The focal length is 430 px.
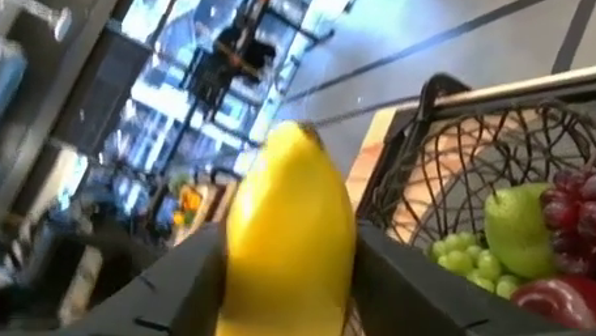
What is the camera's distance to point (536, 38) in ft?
6.013

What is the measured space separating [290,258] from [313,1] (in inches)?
176.85

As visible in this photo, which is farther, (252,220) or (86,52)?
(86,52)

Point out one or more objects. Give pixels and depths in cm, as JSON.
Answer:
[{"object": "red fruit", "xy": [557, 297], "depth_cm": 27.5}, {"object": "green apple", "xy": [519, 224], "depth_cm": 34.6}, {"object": "banana", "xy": [288, 224], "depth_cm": 9.0}]

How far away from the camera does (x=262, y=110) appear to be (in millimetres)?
4166

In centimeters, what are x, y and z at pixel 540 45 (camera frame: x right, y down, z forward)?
(96.0, -48.9, 179.4)

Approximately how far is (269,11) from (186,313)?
4.364 meters

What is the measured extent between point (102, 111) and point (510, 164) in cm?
382.4

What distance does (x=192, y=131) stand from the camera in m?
3.930

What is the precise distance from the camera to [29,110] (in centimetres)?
350.5

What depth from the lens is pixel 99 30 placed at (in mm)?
3668

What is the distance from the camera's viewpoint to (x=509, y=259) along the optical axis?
1.184 feet

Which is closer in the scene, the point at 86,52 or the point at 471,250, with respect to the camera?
the point at 471,250

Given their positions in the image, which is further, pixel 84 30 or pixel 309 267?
pixel 84 30

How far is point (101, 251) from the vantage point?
0.254 m

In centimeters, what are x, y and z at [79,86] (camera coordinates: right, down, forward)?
(-195.1, -72.3, 362.2)

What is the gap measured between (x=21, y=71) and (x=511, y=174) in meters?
4.063

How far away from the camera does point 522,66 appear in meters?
1.832
